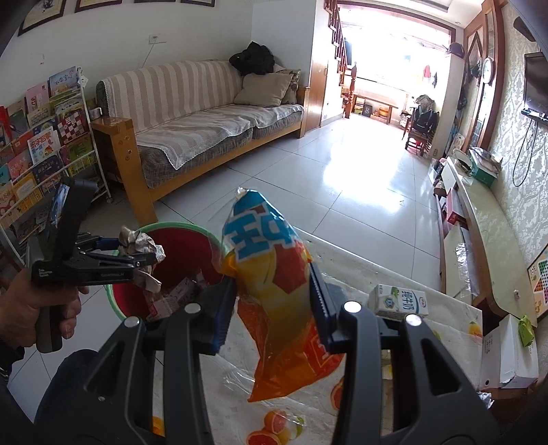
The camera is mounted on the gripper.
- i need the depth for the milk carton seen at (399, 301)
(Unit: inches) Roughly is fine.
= 11
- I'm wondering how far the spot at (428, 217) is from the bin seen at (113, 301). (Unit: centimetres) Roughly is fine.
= 176
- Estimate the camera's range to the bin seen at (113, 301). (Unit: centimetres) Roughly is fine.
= 25
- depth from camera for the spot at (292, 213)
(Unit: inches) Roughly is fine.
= 47
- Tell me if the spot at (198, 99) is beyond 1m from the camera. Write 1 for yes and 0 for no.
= 1
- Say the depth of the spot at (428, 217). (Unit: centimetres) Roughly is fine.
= 127
